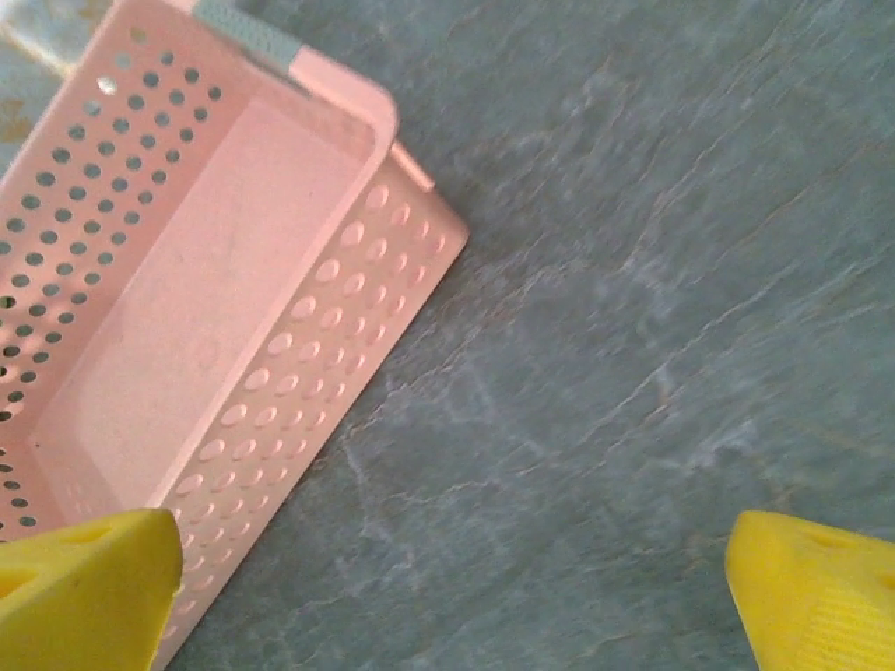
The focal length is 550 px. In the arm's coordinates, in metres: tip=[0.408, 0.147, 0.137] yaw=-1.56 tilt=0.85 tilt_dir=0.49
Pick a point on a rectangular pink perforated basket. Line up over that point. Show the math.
Rectangular pink perforated basket: at (225, 238)
Spot straight below the gripper: (609, 510)
Offset right in the image ≈ -0.202 m
Offset up in the image ≈ 0.145 m
Image right, in the arm's axes = (cos(yaw), sin(yaw)) = (cos(-1.56), sin(-1.56)) = (0.011, -1.000)
Image up, in the arm's axes = (-sin(yaw), cos(yaw)) = (1.000, 0.011)
Move = offset right × image right + offset up × image up = -0.202 × (0.011, -1.000) + 0.145 × (1.000, 0.011) = (0.143, 0.204) m
New position = tip + move = (0.408, 0.147) + (0.143, 0.204) = (0.551, 0.351) m
Distance to move = √(0.143² + 0.204²) = 0.249 m
Lined up already (within 0.02 m)? 0.249 ≥ 0.02, so no
